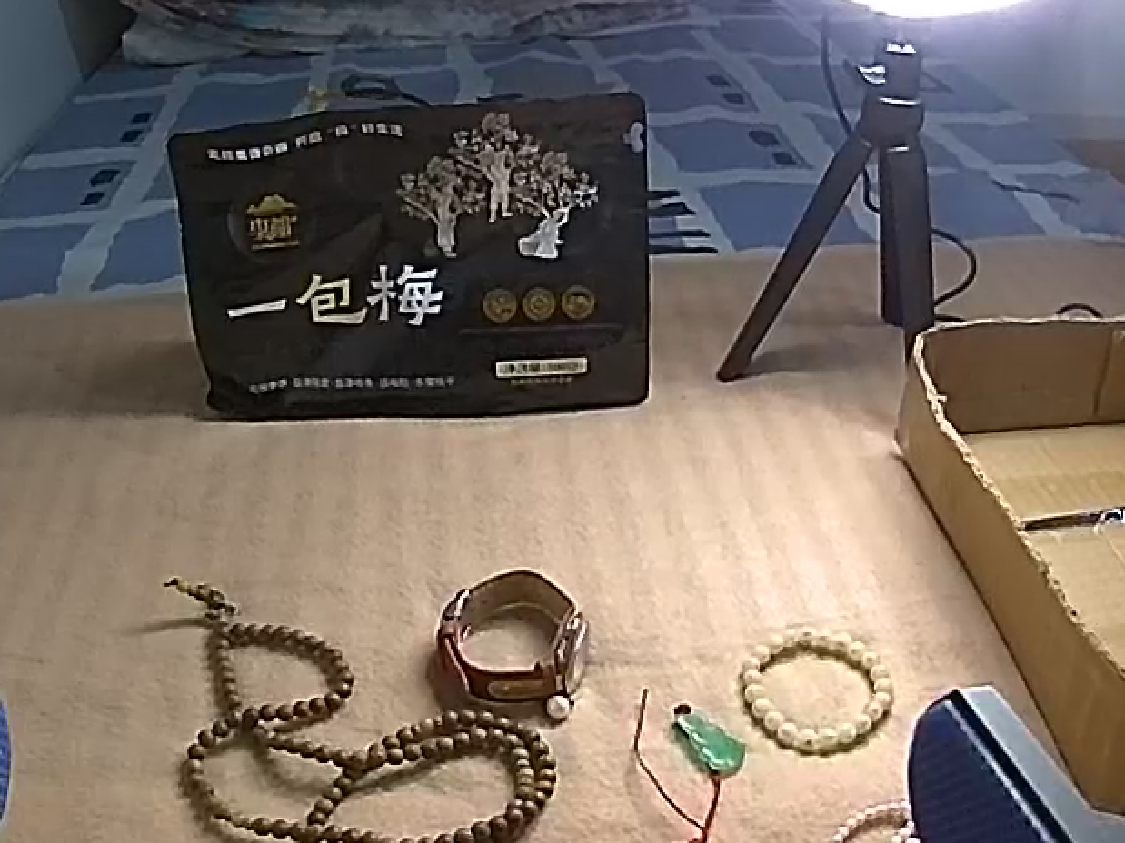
Input: Suppose a robot must pull the bag at (377, 257), not push it, so it ends up further off-centre in the image. Which side of the bag at (377, 257) should the gripper hold, left or right?
Output: left
Input: Gust hitting the bag at (377, 257) on its centre-facing side: would it move left or right in the photo?
Output: left
